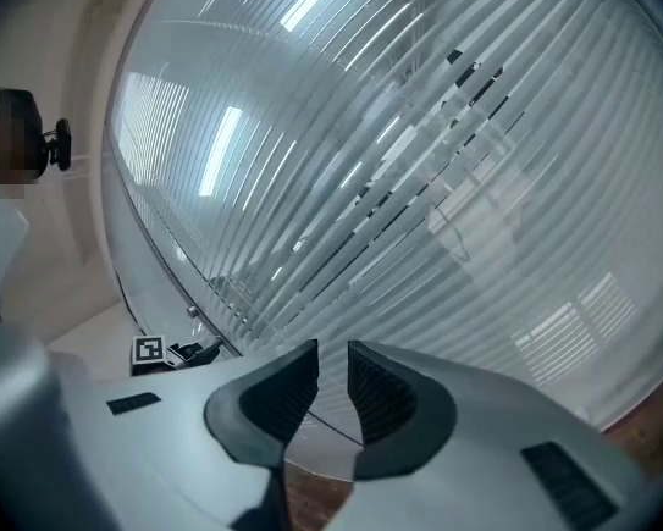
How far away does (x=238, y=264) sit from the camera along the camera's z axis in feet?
1.043

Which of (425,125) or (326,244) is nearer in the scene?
(425,125)

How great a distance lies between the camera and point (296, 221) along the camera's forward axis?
0.242m

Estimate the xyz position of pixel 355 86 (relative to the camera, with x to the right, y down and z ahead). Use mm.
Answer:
(28, -194, 147)

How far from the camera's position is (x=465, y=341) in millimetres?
211

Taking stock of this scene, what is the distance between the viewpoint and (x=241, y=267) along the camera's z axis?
12.58 inches

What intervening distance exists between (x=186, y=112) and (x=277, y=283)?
0.377 meters

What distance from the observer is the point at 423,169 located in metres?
0.162

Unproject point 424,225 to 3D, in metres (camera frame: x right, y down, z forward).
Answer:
(0.100, -0.042, 0.184)

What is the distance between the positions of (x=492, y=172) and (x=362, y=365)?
20.7cm

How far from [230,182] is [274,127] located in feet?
0.377

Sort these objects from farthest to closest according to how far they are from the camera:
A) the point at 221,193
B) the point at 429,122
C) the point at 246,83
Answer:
the point at 221,193
the point at 246,83
the point at 429,122

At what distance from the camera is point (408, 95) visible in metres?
0.135

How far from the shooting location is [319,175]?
8.09 inches

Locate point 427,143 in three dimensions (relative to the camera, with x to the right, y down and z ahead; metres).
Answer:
(0.098, -0.121, 0.150)

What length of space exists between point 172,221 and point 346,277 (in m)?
0.428

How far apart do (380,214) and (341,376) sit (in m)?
0.302

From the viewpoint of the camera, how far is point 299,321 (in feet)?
1.028

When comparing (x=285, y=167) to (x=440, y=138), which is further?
(x=285, y=167)

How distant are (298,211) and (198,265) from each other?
30.5cm

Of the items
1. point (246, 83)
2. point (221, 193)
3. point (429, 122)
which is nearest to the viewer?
point (429, 122)

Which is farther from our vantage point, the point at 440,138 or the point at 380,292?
the point at 380,292

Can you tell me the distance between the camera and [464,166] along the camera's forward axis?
14.5cm
